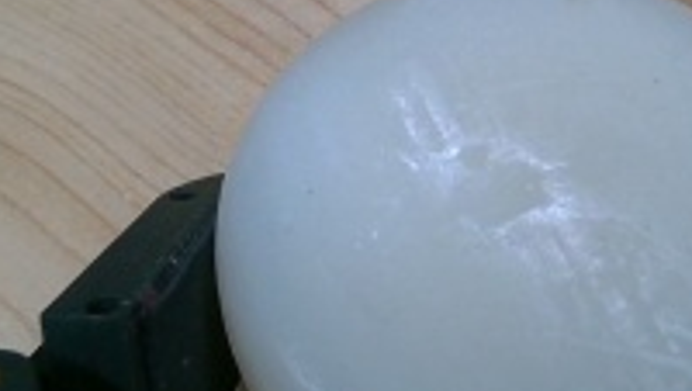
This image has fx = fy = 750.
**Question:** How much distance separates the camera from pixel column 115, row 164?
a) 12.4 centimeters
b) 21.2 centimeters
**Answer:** a

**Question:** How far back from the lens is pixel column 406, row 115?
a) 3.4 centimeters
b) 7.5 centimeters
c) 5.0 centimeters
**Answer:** b

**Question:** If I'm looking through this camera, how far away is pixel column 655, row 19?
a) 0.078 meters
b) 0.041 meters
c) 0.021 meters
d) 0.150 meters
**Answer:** a

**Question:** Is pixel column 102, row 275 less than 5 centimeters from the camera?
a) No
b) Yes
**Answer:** a

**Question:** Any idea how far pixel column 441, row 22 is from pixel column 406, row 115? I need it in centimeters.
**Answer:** 1.2 centimeters

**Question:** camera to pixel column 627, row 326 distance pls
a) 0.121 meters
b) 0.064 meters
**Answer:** b

